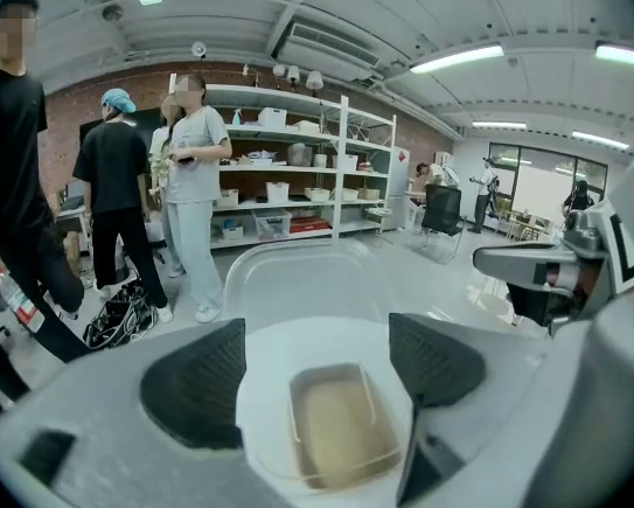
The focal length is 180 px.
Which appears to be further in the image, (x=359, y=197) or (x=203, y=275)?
(x=359, y=197)

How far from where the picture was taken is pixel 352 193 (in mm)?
2311

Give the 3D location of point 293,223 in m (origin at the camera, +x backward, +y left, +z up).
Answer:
(-2.322, 0.314, 0.406)

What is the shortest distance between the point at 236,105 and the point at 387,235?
3010 mm

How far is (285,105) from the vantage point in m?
1.739

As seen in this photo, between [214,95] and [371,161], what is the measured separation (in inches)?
100.42

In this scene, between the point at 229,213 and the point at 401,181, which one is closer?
the point at 229,213

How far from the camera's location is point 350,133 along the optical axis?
2.384m

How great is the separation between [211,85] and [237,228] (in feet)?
5.087

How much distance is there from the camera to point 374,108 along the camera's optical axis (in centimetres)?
253.1

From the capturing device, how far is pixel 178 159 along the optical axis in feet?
2.445

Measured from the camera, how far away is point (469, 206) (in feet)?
14.056

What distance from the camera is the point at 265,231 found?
1.966 metres

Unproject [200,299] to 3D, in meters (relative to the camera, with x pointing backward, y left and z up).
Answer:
(-1.111, 0.819, -0.340)

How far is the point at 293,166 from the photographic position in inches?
74.20

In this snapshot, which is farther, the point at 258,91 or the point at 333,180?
the point at 333,180

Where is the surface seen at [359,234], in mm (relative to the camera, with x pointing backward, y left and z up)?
(-2908, -710, 329)

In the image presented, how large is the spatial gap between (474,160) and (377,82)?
4160 mm

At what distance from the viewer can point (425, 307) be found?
138.6cm

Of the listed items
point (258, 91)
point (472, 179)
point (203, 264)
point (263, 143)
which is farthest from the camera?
point (472, 179)

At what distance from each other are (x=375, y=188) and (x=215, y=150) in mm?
2629

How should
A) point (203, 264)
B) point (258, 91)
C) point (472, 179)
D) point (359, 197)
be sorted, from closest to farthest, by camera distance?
1. point (203, 264)
2. point (258, 91)
3. point (359, 197)
4. point (472, 179)

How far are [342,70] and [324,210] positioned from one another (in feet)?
7.291
